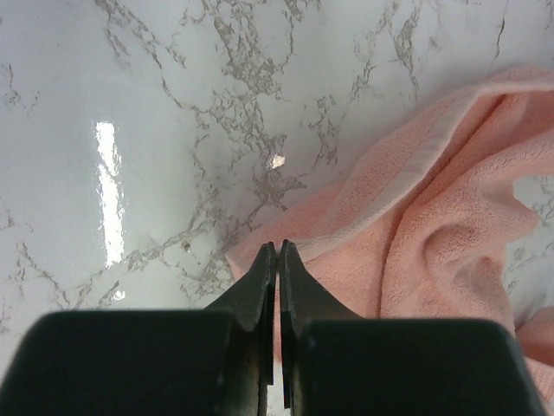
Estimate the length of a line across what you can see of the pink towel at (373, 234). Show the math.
Physical size ≈ 17.1 cm
Opposite edges: (251, 234), (525, 234)
Size in pixels = 525 − 251 = 274 px
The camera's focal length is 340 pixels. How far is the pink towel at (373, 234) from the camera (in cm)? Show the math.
Depth = focal length × physical size ÷ size in pixels = 340 × 17.1 ÷ 274 = 21.2 cm
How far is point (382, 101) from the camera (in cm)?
21.7
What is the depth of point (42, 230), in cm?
18.4
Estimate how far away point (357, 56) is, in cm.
20.4
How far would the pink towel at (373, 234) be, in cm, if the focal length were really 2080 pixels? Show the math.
Depth = focal length × physical size ÷ size in pixels = 2080 × 17.1 ÷ 274 = 129.8 cm
